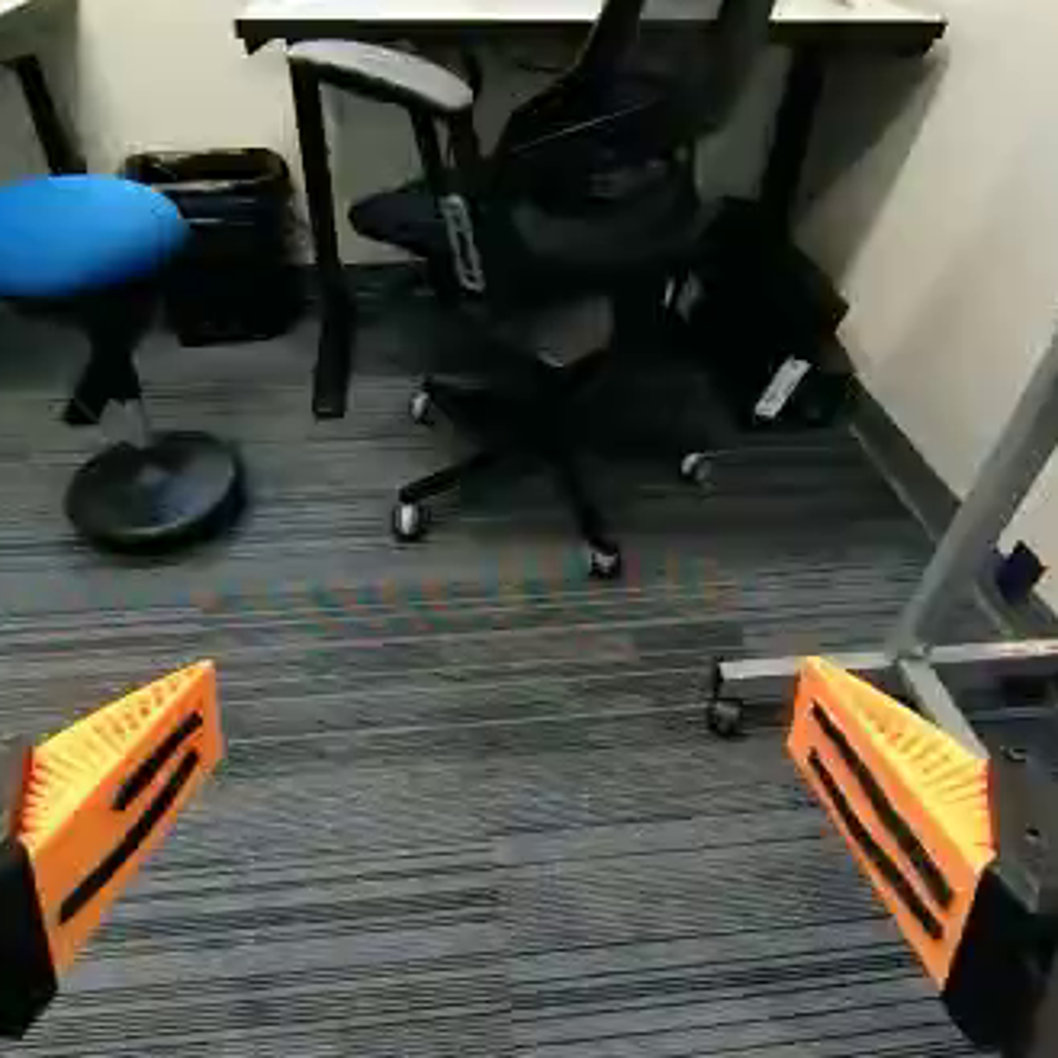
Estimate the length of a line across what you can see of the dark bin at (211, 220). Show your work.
Real size ~ 44.5 cm
Opposite edges: (205, 153), (222, 342)
Apparent size = sqrt((222 - 205)**2 + (342 - 153)**2) = 190 px
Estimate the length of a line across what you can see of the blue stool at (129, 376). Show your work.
Real size ~ 59.8 cm
Opposite edges: (37, 181), (204, 533)
Apparent size = sqrt((204 - 37)**2 + (533 - 181)**2) = 390 px
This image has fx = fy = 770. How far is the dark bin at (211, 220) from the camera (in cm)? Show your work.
Depth = focal length * real size / apparent size = 770 * 44.5 / 190 = 180.3 cm
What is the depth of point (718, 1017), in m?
0.855
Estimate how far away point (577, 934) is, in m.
0.920
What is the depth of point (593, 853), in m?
0.993
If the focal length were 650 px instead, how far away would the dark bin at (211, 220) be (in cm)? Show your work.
Depth = focal length * real size / apparent size = 650 * 44.5 / 190 = 152.2 cm
